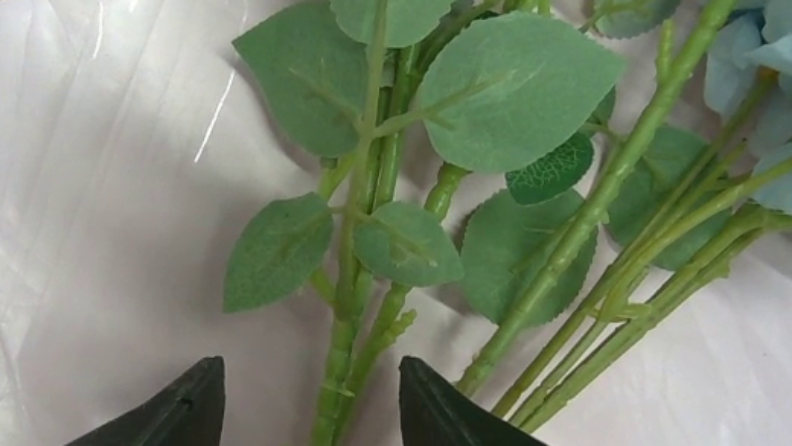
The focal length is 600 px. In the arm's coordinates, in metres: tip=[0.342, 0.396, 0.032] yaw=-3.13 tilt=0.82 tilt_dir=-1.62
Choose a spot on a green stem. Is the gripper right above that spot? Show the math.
Green stem: at (683, 67)
Going straight down, the gripper lands at: (308, 365)
Gap right in the image ≈ 0.086 m
Gap up in the image ≈ 0.072 m
Image right, in the arm's axes = (cos(yaw), sin(yaw)) = (cos(-3.13), sin(-3.13)) = (-1.000, -0.012)
Image up, in the arm's axes = (-sin(yaw), cos(yaw)) = (0.012, -1.000)
Move = gap right · image right + gap up · image up = 0.086 · (-1.000, -0.012) + 0.072 · (0.012, -1.000) = (-0.085, -0.073) m
Goal = tip + move = (0.342, 0.396) + (-0.085, -0.073) = (0.257, 0.323) m
Length of the move = √((-0.085)² + (-0.073)²) = 0.112 m
Lined up (within 0.02 m)? 0.112 ≥ 0.02, so no
